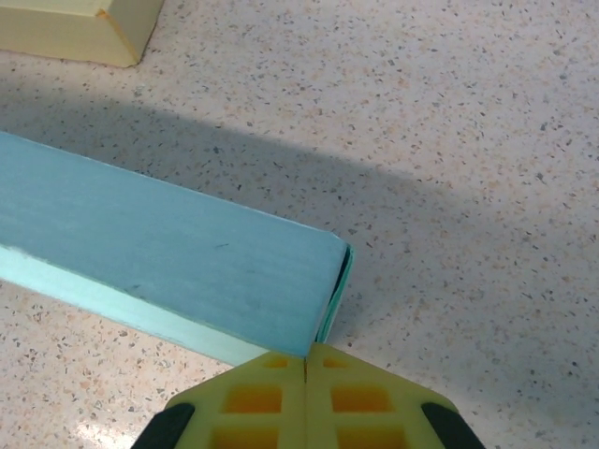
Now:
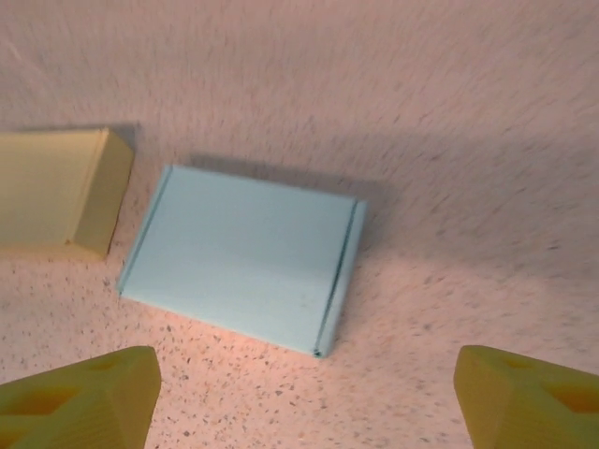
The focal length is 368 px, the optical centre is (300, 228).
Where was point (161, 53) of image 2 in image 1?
out of view
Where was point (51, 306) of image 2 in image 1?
[63, 113]
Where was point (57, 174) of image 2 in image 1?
out of view
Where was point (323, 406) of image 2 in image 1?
[406, 250]
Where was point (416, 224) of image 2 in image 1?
[533, 66]
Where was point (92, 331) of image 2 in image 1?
[115, 146]
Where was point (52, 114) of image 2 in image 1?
out of view
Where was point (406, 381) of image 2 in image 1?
[509, 231]
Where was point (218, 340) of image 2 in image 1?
[279, 167]
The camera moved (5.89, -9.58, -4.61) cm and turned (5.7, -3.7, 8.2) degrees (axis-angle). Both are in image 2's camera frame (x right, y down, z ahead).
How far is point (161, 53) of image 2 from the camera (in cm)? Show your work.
In image 1: out of view, so can't triangulate
Depth ~ 37.9 cm
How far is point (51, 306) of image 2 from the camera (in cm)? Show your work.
In image 1: (63, 113)
Lens distortion: small
Without the rotation = (63, 113) rotated by (-5.7, 3.7, -8.2) degrees = (89, 187)
Disparity in y = 187 - 306 = -119 px
Pixels from centre = 187 - 228 = -41 px
Depth = (focal length * move down - pixels from centre * move ahead) / disparity = (368 * (-9.58) - (-41) * (-4.61)) / (-119) = (-3525.44 - 189.01) / (-119) = -3714.45 / (-119) = 31.2 cm
